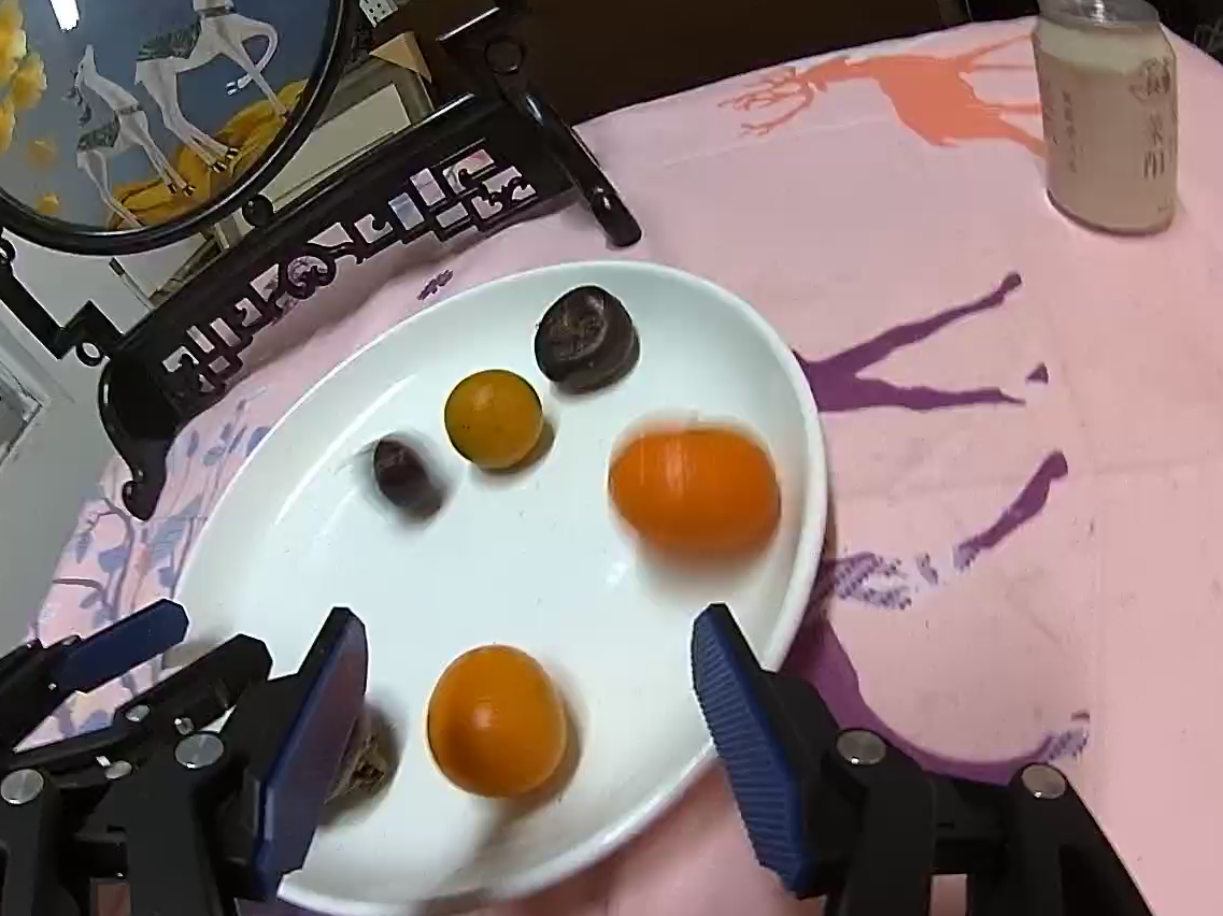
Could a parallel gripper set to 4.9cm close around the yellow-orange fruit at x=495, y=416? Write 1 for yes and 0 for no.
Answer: 1
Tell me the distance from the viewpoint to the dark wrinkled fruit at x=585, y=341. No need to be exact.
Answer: I'd say 24cm.
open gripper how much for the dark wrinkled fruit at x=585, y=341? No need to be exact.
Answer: Somewhere near 4cm.
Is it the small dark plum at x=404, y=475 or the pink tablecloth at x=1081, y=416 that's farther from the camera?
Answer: It would be the small dark plum.
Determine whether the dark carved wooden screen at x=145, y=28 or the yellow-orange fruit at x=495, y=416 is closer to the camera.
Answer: Going with the yellow-orange fruit.
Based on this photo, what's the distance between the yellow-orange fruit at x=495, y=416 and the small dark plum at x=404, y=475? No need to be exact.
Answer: Around 5cm.
